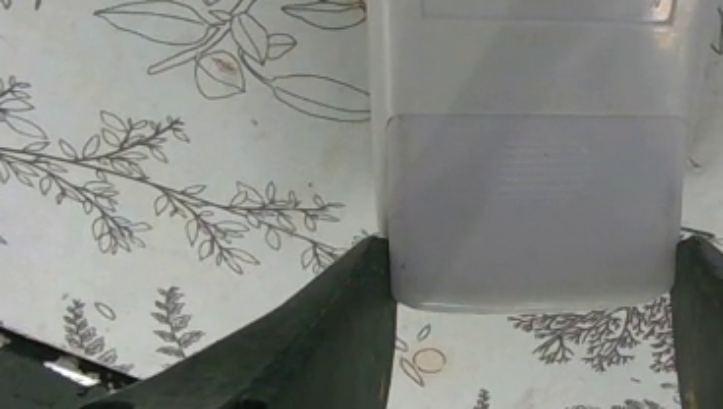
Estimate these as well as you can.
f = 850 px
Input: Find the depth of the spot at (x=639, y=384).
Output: The image puts the spot at (x=639, y=384) at a depth of 7.5 inches.
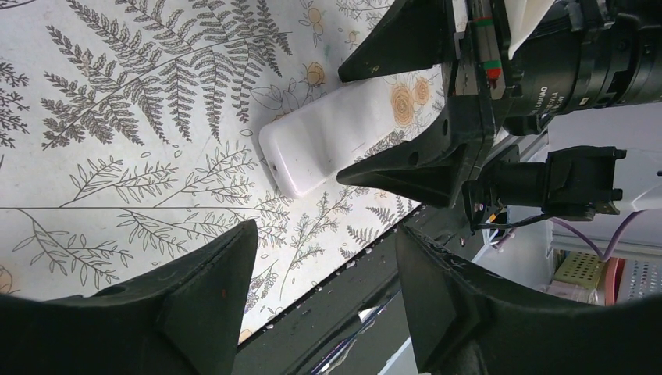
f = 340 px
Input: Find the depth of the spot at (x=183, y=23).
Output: The image puts the spot at (x=183, y=23) at a depth of 7.4 inches.
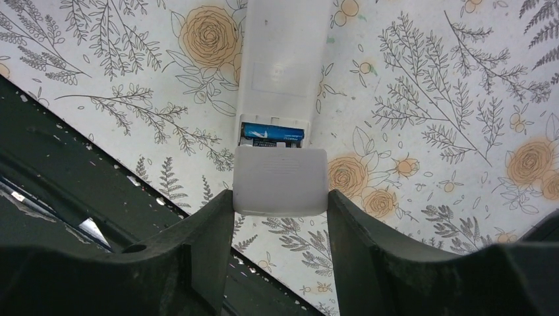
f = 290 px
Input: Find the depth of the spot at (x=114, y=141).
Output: The image puts the spot at (x=114, y=141) at a depth of 8.2 inches.
